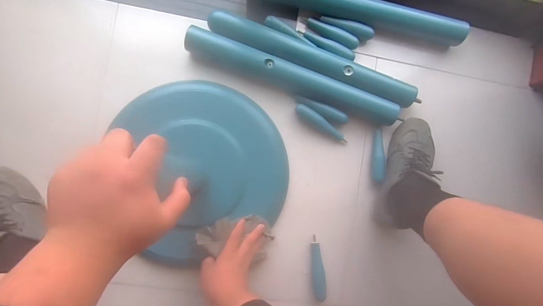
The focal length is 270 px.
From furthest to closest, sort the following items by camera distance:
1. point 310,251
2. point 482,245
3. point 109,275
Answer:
point 310,251 > point 482,245 > point 109,275

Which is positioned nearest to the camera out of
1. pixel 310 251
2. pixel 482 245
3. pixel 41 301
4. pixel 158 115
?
pixel 41 301

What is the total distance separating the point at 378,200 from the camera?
1.995ft

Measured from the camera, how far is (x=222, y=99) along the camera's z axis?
582mm

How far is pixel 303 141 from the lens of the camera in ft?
2.044

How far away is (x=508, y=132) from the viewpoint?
684 millimetres

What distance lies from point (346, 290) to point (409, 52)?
677mm

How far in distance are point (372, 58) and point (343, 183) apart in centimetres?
30.7

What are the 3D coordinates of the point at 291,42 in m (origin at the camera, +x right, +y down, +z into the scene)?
(0.043, -0.237, 0.589)

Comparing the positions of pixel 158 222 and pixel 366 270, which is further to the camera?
pixel 366 270

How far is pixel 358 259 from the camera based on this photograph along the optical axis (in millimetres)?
621

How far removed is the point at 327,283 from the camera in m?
0.605

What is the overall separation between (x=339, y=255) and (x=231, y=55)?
0.505m

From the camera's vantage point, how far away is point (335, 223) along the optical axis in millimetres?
624

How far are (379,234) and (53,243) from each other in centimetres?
59.5

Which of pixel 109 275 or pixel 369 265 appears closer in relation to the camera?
pixel 109 275

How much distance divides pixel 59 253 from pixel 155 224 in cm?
7.1

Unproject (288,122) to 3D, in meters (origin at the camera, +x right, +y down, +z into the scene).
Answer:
(0.039, -0.069, 0.616)

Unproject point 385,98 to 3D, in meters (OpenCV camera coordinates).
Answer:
(0.253, -0.121, 0.597)

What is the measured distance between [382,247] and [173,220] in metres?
0.516

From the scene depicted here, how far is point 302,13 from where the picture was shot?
2.067ft

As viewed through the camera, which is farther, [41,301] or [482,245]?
[482,245]

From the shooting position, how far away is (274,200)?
59.7cm
